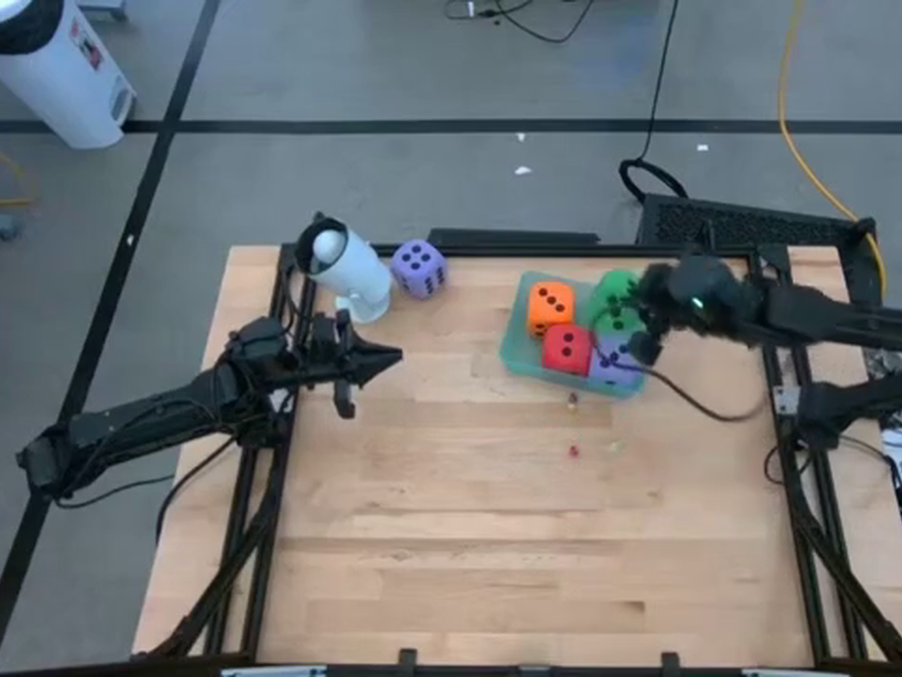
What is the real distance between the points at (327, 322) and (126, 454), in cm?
34.1
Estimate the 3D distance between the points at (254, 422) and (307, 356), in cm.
14.4
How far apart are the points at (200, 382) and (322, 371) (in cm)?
16.7
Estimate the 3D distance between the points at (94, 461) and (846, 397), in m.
1.06
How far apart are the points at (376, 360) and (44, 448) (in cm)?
45.2
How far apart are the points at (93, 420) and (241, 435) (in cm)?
20.0
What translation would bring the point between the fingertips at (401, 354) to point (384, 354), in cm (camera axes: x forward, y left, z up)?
0.1, 2.6, 0.0
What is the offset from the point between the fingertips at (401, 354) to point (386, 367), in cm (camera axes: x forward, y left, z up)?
-0.7, 2.2, -2.0
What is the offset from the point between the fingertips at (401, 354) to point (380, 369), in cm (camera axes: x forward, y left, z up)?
-1.0, 2.9, -2.3
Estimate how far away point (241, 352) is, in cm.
79.6
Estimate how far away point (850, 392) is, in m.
0.87
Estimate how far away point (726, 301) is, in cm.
70.1
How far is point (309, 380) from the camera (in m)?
0.89
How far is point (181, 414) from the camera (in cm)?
83.3
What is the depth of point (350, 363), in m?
0.88
